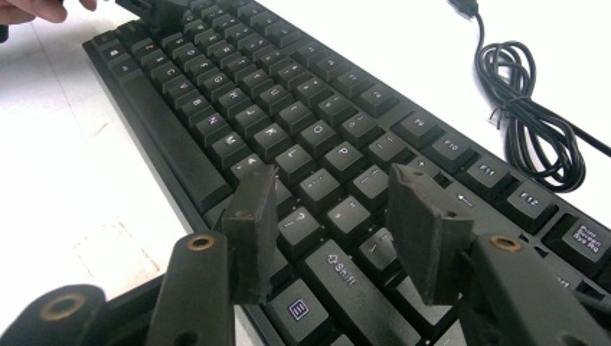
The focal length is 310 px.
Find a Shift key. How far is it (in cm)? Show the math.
Location: (372, 320)
Endpoints: (339, 321), (375, 288)
Apparent size = √((375 - 339)² + (321 - 288)²) = 49 px
True size ≈ 1.7 cm
Distance from the camera = focal length × true size / apparent size = 310 × 1.7 / 49 = 10.8 cm
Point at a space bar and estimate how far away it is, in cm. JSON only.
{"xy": [206, 188], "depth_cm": 14.3}
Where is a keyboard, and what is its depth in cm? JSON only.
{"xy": [241, 97], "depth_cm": 17.6}
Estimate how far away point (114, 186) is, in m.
0.17
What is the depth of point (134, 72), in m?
0.20
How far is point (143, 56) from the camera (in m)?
0.21
